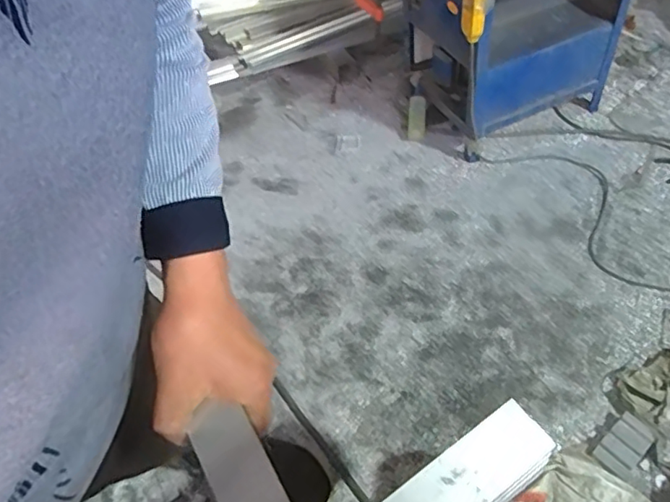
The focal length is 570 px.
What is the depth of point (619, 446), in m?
1.159
